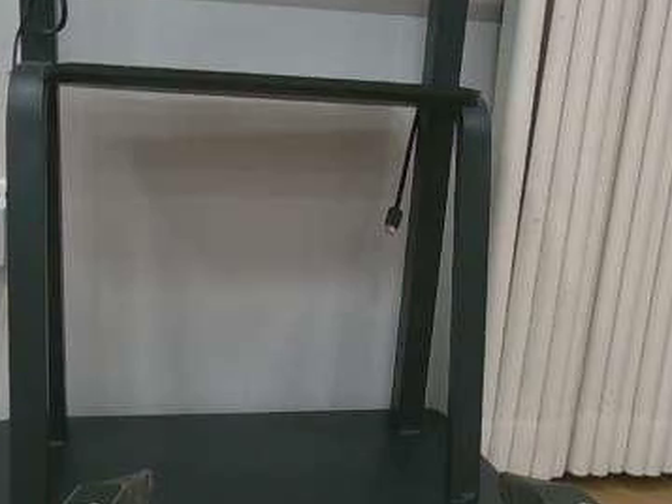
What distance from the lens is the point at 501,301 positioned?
41.84 inches

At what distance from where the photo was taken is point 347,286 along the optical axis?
1160 millimetres

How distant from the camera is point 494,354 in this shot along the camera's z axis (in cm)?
107.4

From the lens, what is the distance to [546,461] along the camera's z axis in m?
1.11

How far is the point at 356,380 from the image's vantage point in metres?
1.20

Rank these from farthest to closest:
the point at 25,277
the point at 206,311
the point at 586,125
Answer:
1. the point at 206,311
2. the point at 586,125
3. the point at 25,277

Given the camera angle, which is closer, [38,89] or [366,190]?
[38,89]

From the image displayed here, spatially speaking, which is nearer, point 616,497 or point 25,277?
point 25,277

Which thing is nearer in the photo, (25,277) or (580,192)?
(25,277)

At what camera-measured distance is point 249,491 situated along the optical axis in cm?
89.0

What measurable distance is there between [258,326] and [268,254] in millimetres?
114

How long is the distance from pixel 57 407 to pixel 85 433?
69 mm

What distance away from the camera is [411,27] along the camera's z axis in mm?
1103

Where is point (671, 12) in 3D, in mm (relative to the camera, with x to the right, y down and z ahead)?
(439, -313, 1022)

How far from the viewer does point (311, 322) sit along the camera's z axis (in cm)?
116.0

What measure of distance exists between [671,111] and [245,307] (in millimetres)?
662

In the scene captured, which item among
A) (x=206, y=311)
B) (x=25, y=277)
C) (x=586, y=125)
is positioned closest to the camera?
(x=25, y=277)

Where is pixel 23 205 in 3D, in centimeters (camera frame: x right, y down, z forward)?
(-33.4, -4.9, 77.4)

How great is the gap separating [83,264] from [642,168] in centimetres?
80.6

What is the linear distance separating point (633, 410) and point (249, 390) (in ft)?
1.95

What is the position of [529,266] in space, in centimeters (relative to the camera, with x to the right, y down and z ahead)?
(27.0, 2.2, 105.0)

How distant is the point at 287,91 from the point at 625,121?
513 millimetres

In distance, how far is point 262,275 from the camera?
1.13 meters
